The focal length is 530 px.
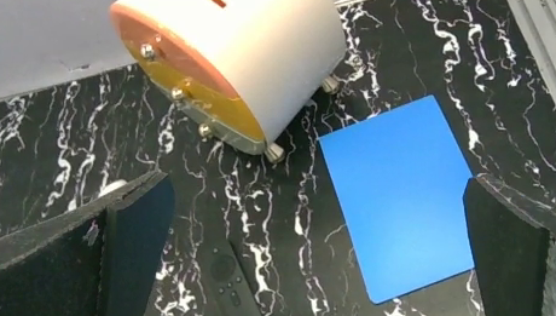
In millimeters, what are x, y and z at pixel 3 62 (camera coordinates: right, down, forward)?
(-469, -167, 954)

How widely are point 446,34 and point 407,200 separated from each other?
272 millimetres

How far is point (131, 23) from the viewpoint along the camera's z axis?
0.58m

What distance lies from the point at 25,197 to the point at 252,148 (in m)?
0.39

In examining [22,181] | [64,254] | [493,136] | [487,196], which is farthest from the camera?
[22,181]

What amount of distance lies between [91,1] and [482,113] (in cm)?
61.9

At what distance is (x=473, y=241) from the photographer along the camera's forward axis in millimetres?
138

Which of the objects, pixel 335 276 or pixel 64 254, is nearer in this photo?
pixel 64 254

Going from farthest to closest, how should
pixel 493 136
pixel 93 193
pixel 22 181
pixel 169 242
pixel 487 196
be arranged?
pixel 22 181 → pixel 93 193 → pixel 169 242 → pixel 493 136 → pixel 487 196

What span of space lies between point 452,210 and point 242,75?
11.06 inches

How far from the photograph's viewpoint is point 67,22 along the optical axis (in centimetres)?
88.1

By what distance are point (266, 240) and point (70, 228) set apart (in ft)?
1.85

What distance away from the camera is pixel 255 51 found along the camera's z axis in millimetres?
553

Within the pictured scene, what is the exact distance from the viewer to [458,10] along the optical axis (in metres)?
0.74

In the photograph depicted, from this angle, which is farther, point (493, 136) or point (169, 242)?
point (169, 242)

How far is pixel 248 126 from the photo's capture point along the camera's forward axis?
0.60 metres

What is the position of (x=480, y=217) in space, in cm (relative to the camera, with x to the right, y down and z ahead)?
(5.1, 1.5, 12.9)

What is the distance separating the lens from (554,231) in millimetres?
93

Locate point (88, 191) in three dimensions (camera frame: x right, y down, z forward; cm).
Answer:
(-27.0, 4.7, 80.0)

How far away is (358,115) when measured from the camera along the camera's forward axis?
0.71 m

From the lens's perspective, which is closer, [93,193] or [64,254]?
[64,254]

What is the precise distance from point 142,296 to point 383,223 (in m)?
0.50

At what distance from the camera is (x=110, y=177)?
0.80 meters
